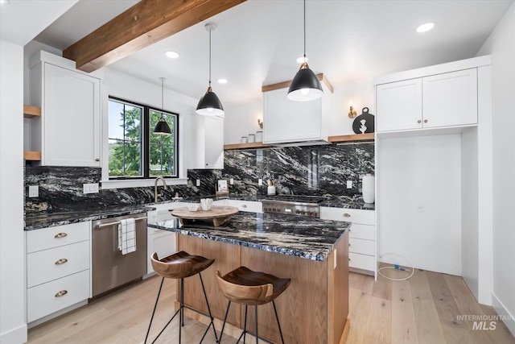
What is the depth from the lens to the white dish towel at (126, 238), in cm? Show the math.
Edge pixels: (126, 218), (126, 254)
Real span across the view: about 38.3 cm
Apparent span = 254 - 218 = 36 px
Focal length: about 250 px
Distance = focal length * real span / apparent span = 250 * 38.3 / 36 = 266.0 cm
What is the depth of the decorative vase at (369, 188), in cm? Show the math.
Edge pixels: (368, 173), (368, 204)
Real span across the view: about 39.6 cm
Apparent span = 204 - 173 = 31 px
Distance = focal length * real span / apparent span = 250 * 39.6 / 31 = 319.4 cm
